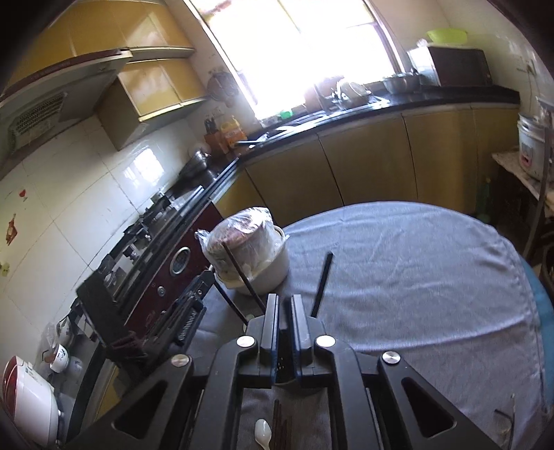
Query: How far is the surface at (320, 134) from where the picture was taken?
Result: 35.0 inches, roughly.
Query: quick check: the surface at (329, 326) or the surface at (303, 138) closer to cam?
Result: It looks like the surface at (329, 326) is nearer.
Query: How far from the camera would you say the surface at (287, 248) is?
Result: Maybe 22.5 inches.
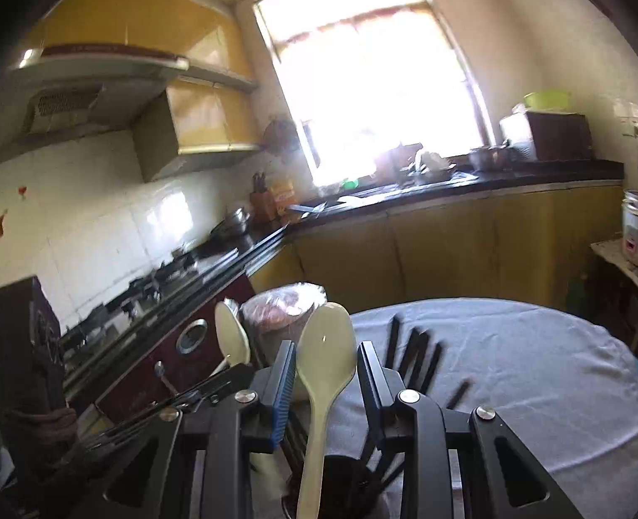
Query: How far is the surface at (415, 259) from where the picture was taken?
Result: 38.9 inches, roughly.
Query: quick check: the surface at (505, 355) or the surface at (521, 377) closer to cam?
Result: It looks like the surface at (521, 377) is nearer.
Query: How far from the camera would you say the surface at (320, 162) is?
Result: Maybe 62.6 inches.
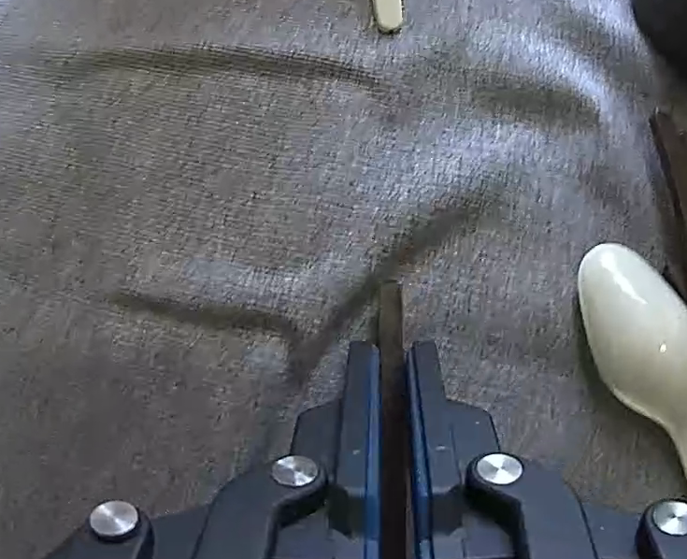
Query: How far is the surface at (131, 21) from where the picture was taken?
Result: 6.1 inches, roughly.
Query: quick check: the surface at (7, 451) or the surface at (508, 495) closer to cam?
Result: It looks like the surface at (508, 495) is nearer.
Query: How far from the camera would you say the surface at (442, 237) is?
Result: Maybe 5.5 inches.
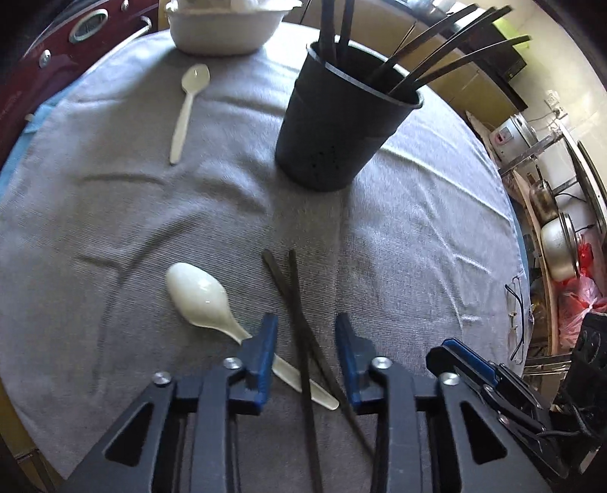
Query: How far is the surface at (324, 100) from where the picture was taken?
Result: 4.2 inches, roughly.
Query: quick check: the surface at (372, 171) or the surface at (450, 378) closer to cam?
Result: It looks like the surface at (450, 378) is nearer.
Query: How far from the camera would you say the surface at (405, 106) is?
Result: Maybe 3.9 inches.
